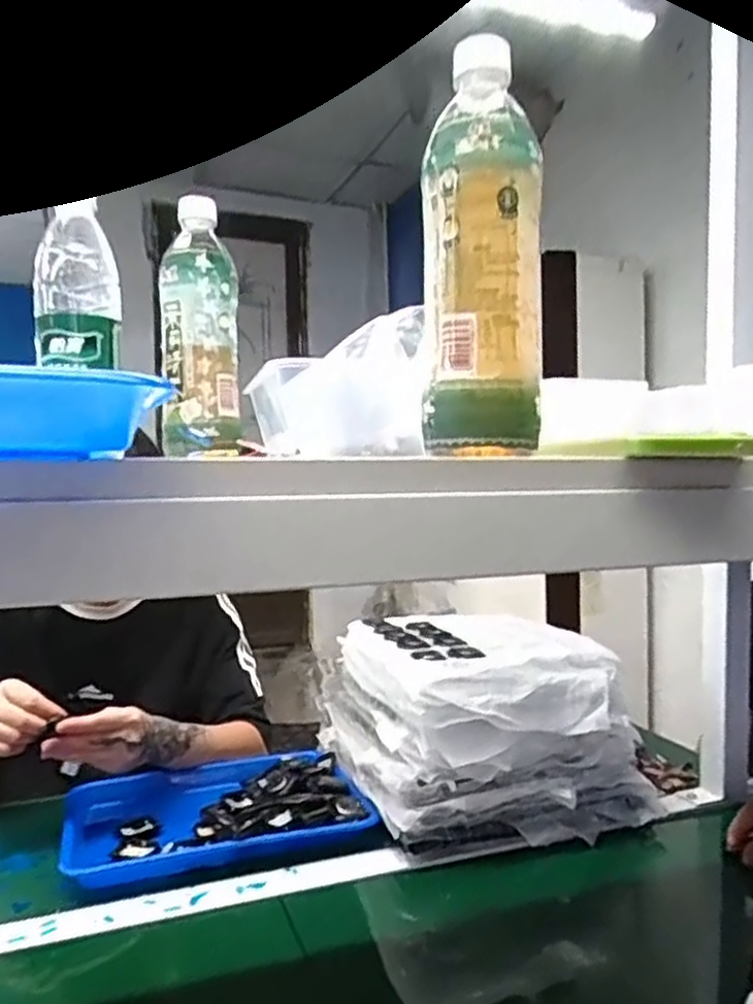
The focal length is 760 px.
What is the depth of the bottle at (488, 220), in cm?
40.7
